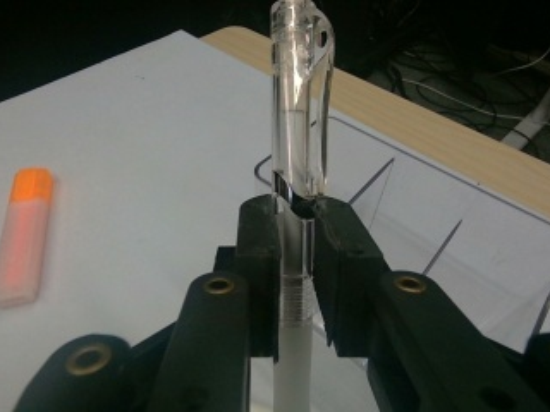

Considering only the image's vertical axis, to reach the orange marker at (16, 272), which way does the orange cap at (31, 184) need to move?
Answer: down
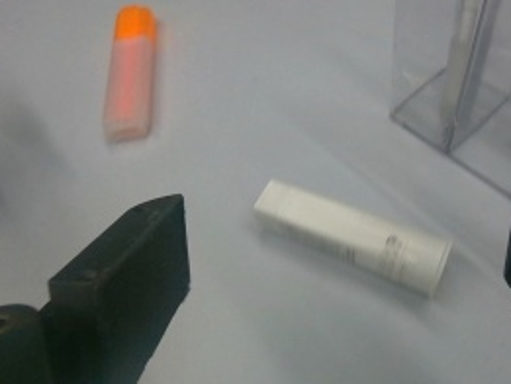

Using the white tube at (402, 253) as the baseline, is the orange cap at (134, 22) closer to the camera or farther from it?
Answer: farther
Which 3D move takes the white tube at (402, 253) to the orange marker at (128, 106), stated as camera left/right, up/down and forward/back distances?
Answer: 14.6 cm left, 7.6 cm up, 7.7 cm forward
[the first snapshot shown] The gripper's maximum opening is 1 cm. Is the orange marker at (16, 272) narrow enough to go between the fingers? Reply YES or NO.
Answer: NO
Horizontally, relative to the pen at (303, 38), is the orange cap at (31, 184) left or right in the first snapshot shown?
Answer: left
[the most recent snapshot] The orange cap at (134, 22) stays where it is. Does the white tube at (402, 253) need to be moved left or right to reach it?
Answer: left
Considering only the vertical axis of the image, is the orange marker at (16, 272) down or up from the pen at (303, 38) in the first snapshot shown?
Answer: down
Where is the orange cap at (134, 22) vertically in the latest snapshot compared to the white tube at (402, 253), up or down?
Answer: up
